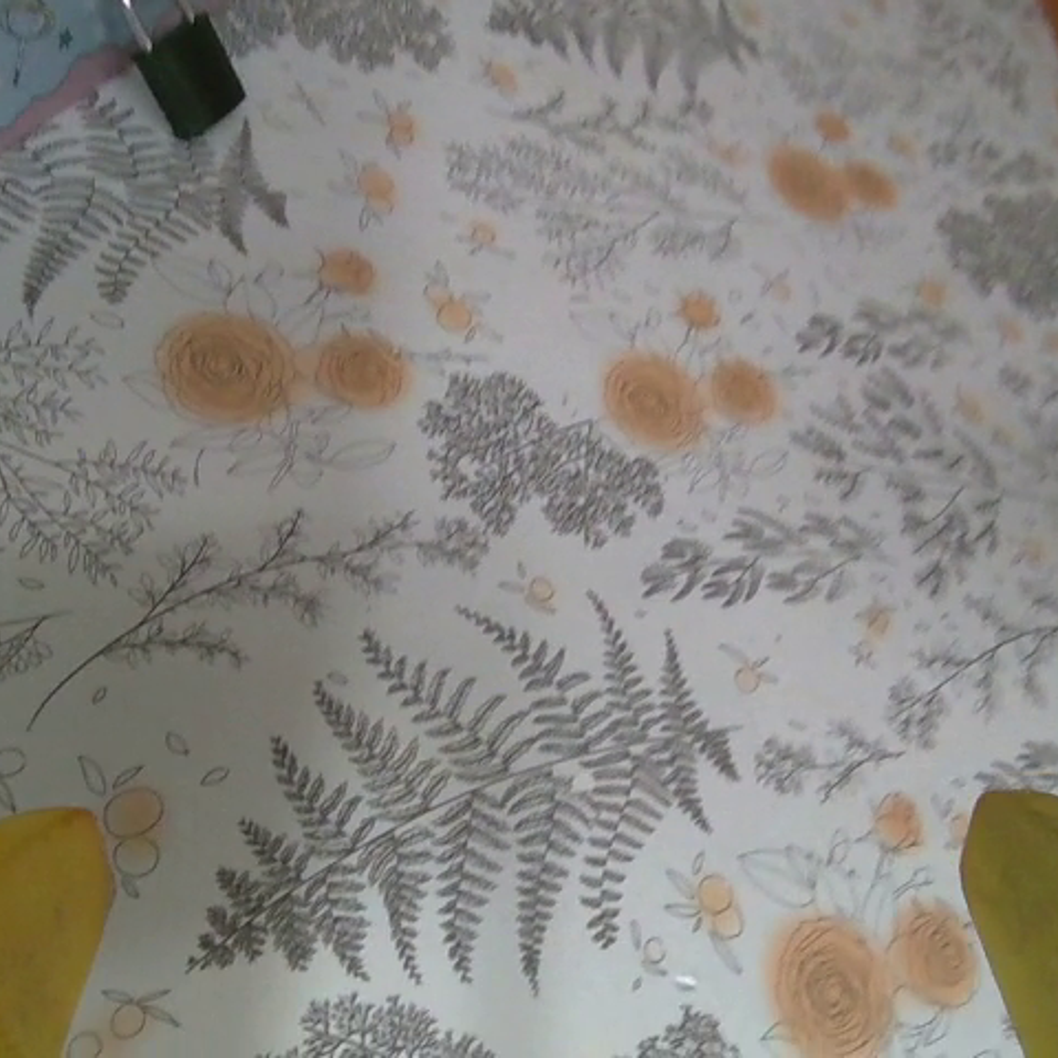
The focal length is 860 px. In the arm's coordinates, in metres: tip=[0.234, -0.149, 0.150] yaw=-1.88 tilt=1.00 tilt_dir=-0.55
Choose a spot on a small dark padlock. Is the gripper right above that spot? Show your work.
Small dark padlock: at (188, 71)
Where the gripper would land: (332, 930)
Gap right in the picture ~ -0.077 m
Gap up in the picture ~ 0.250 m
Picture right, in the arm's axes = (cos(yaw), sin(yaw)) = (cos(-1.88), sin(-1.88)) = (-0.304, -0.953)
Picture up, in the arm's axes = (-sin(yaw), cos(yaw)) = (0.953, -0.304)
Move = gap right * picture right + gap up * picture up = -0.077 * (-0.304, -0.953) + 0.250 * (0.953, -0.304) = (0.262, -0.003) m
Target = tip + move = (0.234, -0.149) + (0.262, -0.003) = (0.496, -0.152) m
Length of the move = sqrt(0.262**2 + (-0.003)**2) = 0.262 m
Lined up (within 0.02 m)? 0.262 >= 0.02, so no
